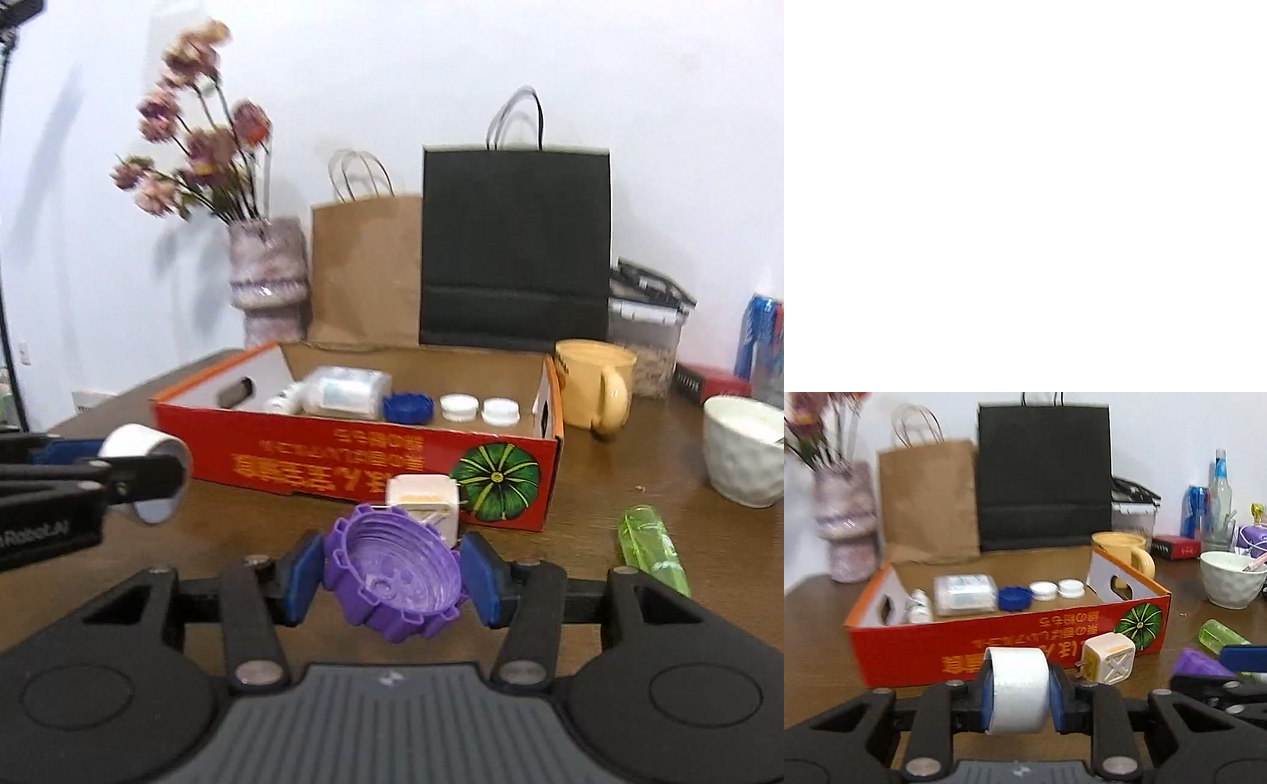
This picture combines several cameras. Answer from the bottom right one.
Q: For this image, determine the depth of the white plug adapter seen at x=1108, y=661. I need it in centimetres. A rough figure will do.
A: 30 cm
Q: Do you think the red cardboard box seen at x=912, y=654 or the white tape roll seen at x=1018, y=692 is closer to the camera?
A: the white tape roll
Q: How far does the camera sit from the flower vase seen at x=847, y=520, in centimetres? A rough figure will do.
A: 57 cm
Q: Report the depth value at the spot at x=832, y=725. I need it in centimetres. A rough figure will do.
A: 7 cm
Q: How far is the spot at x=1014, y=724 from me, looking through this camera, in centimetres? A rough figure will do.
A: 13 cm
Q: So how far is the white plug adapter seen at x=1108, y=661 from the spot at x=832, y=725, in centimetres? A rough figure will do.
A: 26 cm
